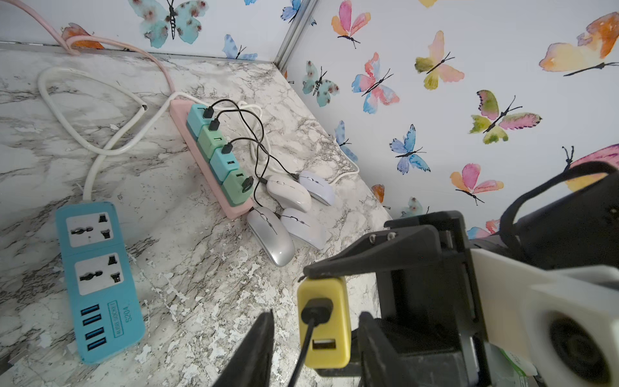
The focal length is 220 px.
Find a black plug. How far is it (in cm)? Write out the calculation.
Location: (317, 311)
Opposite edges: (301, 312), (331, 312)
Span in the image = 331 - 301 = 30 px
Physical span ≈ 1.5 cm
Depth = focal length · physical span / span in the image = 220 · 1.5 / 30 = 11.0 cm
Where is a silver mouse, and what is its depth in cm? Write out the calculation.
Location: (267, 227)
Opposite edges: (254, 207), (289, 261)
Span in the image = √((289 - 254)² + (261 - 207)²) = 64 px
Physical span ≈ 11.3 cm
Depth = focal length · physical span / span in the image = 220 · 11.3 / 64 = 38.8 cm
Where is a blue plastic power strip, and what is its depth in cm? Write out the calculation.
Location: (108, 323)
Opposite edges: (82, 203), (114, 353)
Span in the image = √((114 - 82)² + (353 - 203)²) = 153 px
Physical span ≈ 15.7 cm
Depth = focal length · physical span / span in the image = 220 · 15.7 / 153 = 22.6 cm
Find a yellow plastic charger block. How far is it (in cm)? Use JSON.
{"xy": [329, 345], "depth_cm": 11.0}
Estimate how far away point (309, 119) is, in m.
0.694
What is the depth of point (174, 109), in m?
0.385
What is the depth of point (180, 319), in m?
0.275
